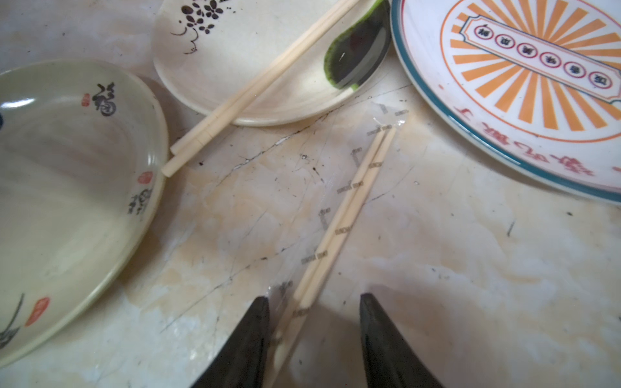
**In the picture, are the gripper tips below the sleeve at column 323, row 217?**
Yep.

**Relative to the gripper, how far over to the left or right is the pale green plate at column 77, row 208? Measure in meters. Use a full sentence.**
The off-center distance of the pale green plate at column 77, row 208 from the gripper centerline is 0.129 meters left.

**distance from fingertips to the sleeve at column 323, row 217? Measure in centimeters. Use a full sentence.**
Distance from the claw tips to the sleeve at column 323, row 217 is estimated at 4.4 centimeters.

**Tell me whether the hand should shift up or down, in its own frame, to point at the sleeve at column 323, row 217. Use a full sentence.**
In the tool frame, pointing straight at the sleeve at column 323, row 217 requires the gripper to move up.

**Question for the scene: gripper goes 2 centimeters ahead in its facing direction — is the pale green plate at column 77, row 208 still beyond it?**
yep

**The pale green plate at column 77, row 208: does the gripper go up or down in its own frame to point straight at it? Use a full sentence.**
In the tool frame, the vertical direction toward the pale green plate at column 77, row 208 is up.

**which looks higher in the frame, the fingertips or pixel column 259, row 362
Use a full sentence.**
In the frame, the fingertips appear higher than pixel column 259, row 362.

